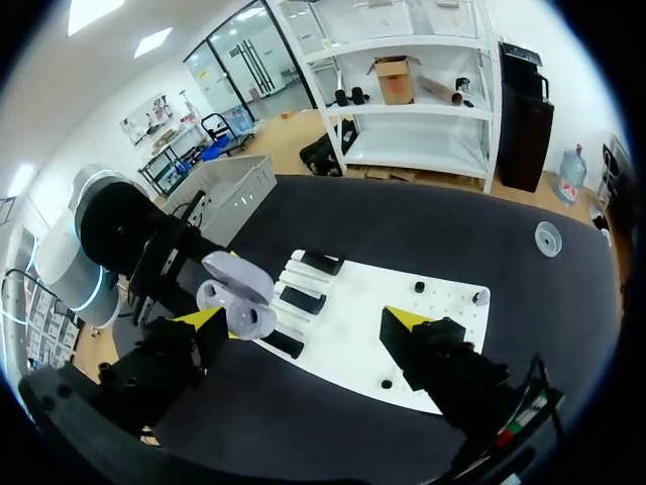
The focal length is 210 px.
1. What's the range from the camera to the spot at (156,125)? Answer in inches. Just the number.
117.3
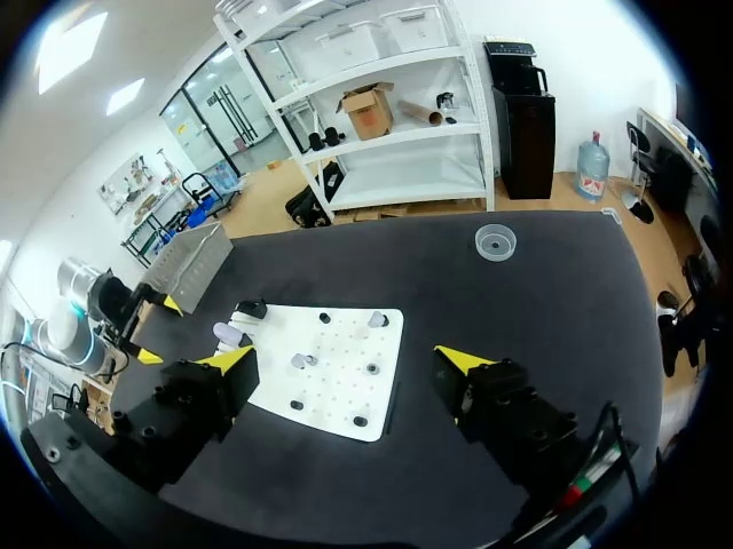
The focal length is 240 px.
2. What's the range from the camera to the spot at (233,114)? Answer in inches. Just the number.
119.4
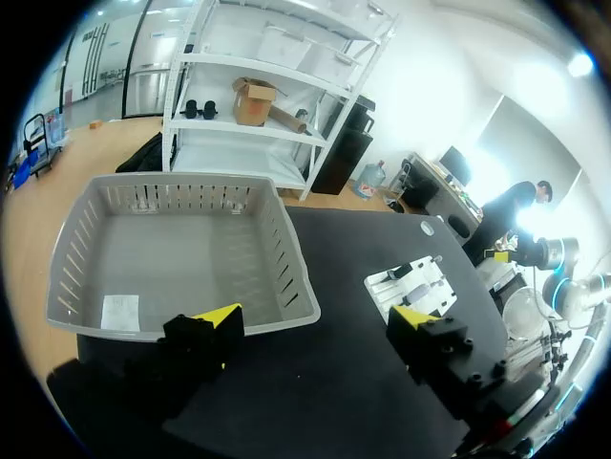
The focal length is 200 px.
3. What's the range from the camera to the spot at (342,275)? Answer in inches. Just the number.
13.8
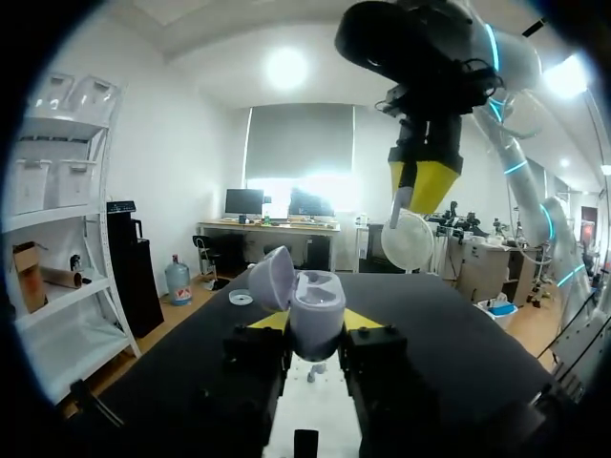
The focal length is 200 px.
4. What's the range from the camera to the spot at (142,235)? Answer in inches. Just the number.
54.2
